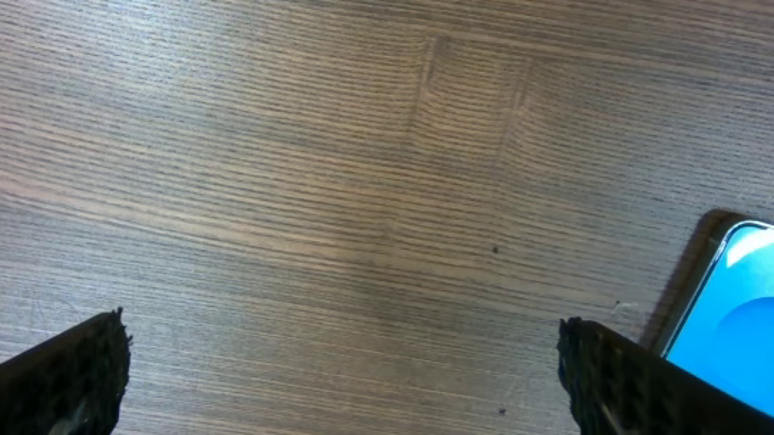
(1) how much distance between gripper fingers and the phone at (740, 333)
A) 27.1 cm
B) 18.9 cm
Solution: B
